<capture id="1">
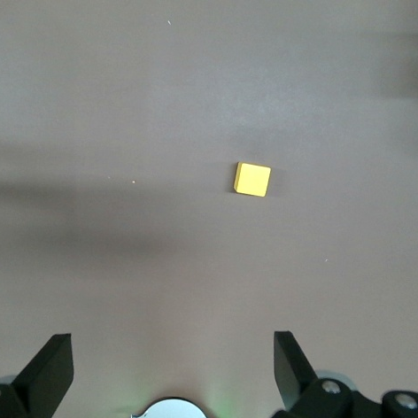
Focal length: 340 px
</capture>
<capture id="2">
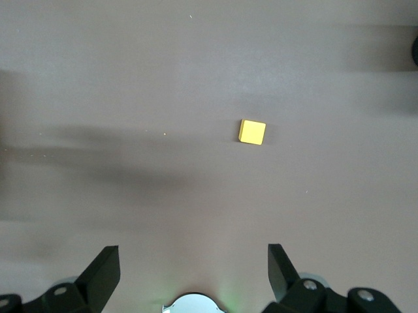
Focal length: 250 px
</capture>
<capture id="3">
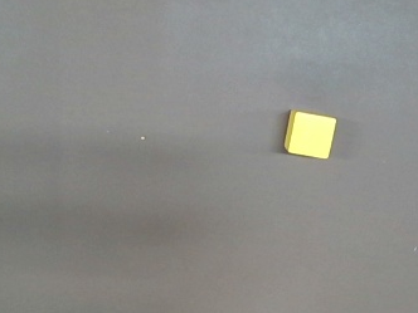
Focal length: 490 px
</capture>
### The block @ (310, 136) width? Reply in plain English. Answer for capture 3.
The real width of the block @ (310, 136) is roughly 0.059 metres.

